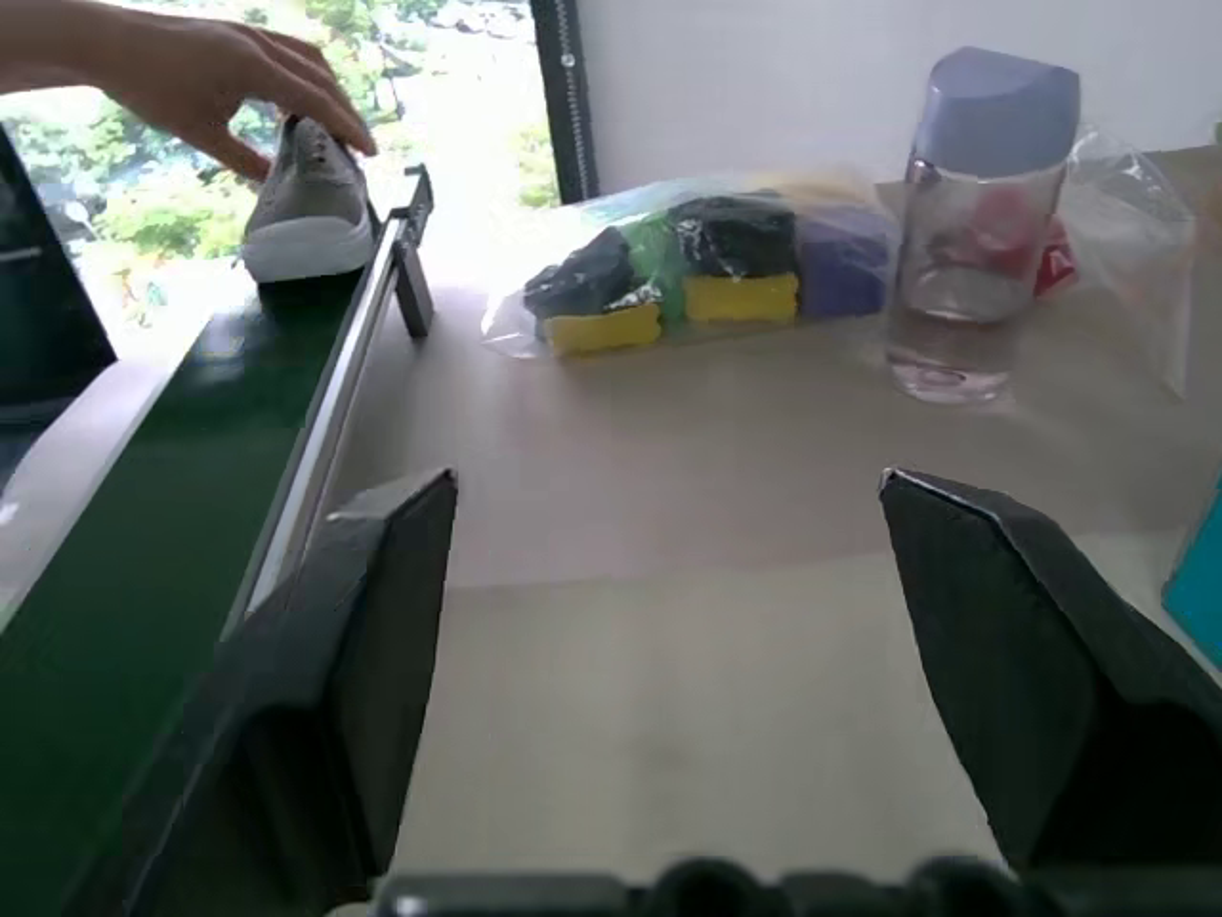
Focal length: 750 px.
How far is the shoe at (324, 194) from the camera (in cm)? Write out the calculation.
Physical span ≈ 6.1 cm
Endpoints: (257, 203), (365, 189)
Span in pixels = √((365 − 257)² + (203 − 189)²) = 109 px
Depth = focal length × physical span ÷ span in pixels = 750 × 6.1 ÷ 109 = 42.0 cm
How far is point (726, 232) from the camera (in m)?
0.434
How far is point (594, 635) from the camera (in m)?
0.297
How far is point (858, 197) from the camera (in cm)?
43.1
